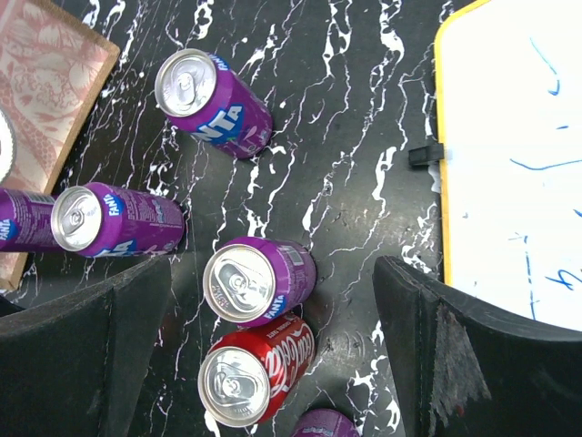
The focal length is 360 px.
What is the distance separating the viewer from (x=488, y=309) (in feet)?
0.29

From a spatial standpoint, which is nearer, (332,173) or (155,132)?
(332,173)

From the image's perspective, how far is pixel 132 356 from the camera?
0.358ft

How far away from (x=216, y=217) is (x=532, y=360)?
349 millimetres

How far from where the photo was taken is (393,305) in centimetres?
12.6

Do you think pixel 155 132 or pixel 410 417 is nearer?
pixel 410 417

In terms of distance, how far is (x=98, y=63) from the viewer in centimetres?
43.8

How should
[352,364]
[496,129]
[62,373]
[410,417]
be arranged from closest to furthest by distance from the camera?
[62,373], [410,417], [496,129], [352,364]

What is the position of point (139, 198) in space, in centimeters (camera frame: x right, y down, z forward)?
(-14.1, -2.2, 33.1)

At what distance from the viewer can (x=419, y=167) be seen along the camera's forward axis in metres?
0.33

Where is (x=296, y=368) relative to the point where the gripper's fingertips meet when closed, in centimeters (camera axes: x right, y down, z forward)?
(1.2, 9.5, 12.4)

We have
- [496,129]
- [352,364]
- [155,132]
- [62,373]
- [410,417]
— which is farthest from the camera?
[155,132]

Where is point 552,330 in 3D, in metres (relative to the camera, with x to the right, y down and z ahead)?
(0.053, 0.022, 0.072)

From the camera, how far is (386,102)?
1.120 feet

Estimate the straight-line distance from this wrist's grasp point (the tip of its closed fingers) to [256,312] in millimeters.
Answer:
106

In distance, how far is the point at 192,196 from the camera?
1.297 feet

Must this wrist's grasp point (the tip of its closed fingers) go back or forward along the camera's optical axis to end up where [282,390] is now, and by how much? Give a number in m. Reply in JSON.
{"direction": "forward", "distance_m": 0.097}

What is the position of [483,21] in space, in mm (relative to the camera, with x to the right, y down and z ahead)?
(148, -155, 273)

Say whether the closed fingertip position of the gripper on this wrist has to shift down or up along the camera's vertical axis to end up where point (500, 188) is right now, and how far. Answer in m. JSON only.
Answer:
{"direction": "up", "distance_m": 0.042}

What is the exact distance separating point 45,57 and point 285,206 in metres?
0.32

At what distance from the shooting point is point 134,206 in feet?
1.04

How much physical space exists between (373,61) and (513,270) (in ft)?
0.75

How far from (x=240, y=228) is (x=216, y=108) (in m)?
0.14

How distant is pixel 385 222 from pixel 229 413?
0.20 metres

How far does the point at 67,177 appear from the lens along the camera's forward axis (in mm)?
451

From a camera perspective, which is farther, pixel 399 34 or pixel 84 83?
pixel 84 83

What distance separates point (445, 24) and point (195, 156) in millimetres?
274
